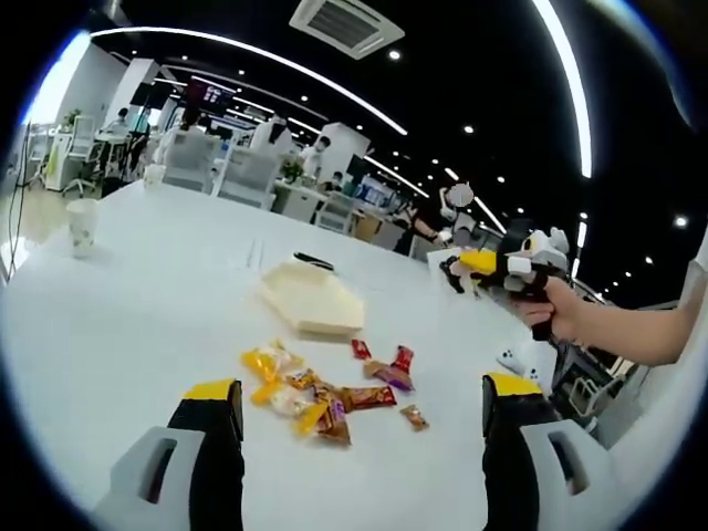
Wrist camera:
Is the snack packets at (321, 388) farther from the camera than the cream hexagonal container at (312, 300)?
no
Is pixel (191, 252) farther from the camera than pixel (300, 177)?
no
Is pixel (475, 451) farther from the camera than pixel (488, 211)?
no
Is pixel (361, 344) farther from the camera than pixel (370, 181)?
no
